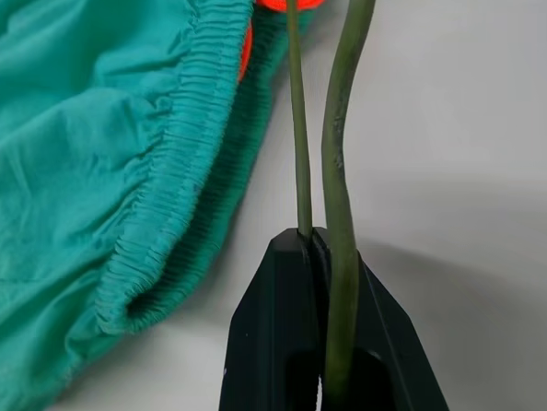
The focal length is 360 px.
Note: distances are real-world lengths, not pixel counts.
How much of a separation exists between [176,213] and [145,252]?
0.015m

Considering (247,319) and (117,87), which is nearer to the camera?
(247,319)

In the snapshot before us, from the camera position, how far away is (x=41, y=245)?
5.31 inches

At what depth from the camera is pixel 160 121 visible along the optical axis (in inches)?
4.84

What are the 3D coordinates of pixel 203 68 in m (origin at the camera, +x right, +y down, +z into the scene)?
(-0.023, -0.045, 0.118)

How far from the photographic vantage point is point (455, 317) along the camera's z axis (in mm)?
122

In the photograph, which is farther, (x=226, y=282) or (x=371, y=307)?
(x=226, y=282)

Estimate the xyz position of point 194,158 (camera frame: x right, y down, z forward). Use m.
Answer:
(-0.025, -0.015, 0.117)

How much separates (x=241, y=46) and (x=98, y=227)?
7.9 centimetres

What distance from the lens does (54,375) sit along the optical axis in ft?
0.411

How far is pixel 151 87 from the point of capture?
0.409 ft

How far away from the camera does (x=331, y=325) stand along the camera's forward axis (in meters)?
0.062

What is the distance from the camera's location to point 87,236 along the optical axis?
128 mm

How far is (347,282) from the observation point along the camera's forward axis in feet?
0.209

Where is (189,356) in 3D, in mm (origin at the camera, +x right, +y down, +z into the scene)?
(-31, 56, 135)

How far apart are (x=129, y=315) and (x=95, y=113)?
0.072 meters

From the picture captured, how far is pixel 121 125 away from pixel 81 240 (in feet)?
0.142

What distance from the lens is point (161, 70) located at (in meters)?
0.127

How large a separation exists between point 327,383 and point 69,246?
11.0cm

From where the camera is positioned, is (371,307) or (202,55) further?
(202,55)

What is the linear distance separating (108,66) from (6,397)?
124 mm
